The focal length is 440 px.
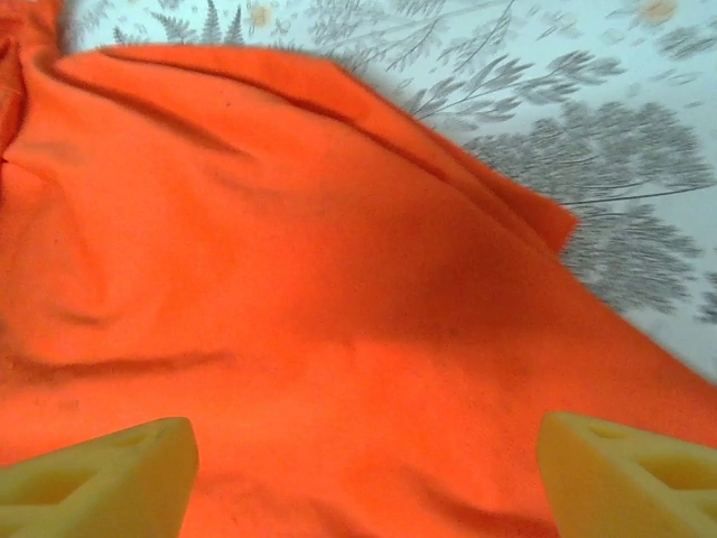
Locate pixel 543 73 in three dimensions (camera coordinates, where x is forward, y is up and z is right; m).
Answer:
(0.217, 0.097, 0.091)

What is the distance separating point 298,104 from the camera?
9.37 inches

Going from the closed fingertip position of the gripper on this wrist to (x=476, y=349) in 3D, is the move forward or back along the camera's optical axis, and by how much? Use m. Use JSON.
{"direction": "forward", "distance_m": 0.085}

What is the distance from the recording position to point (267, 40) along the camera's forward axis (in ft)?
0.87

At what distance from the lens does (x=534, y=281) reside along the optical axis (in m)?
0.18

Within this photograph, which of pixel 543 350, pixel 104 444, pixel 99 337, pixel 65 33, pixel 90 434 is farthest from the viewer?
pixel 65 33

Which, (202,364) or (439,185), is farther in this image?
(202,364)

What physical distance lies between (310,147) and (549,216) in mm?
119

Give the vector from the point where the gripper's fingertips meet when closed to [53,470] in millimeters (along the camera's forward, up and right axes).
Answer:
(-22, 3, -52)

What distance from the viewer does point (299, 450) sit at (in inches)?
7.80

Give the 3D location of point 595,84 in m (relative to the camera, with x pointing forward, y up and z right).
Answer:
(0.209, 0.089, 0.113)

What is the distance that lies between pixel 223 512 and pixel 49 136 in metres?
0.24

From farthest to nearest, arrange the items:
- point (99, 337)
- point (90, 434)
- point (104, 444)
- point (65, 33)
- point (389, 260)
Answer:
point (65, 33), point (99, 337), point (90, 434), point (389, 260), point (104, 444)

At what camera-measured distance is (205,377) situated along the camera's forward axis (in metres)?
0.21

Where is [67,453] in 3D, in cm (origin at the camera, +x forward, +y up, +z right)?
(7.4, -3.1, -5.0)

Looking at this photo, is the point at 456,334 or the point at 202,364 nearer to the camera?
the point at 456,334

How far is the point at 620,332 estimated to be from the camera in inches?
6.68

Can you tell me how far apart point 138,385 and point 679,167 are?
0.28 metres

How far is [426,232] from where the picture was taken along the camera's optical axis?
190mm

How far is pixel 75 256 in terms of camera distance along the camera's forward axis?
10.04 inches

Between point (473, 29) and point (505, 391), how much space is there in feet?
0.61

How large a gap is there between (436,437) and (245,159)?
0.17 m

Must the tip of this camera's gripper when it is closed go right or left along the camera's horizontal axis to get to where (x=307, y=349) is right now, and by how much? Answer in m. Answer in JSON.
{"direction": "left", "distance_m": 0.026}

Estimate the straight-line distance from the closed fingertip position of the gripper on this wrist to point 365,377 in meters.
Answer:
0.10

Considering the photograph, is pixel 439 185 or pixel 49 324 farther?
pixel 49 324

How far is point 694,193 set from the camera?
0.612ft

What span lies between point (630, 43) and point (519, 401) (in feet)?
0.59
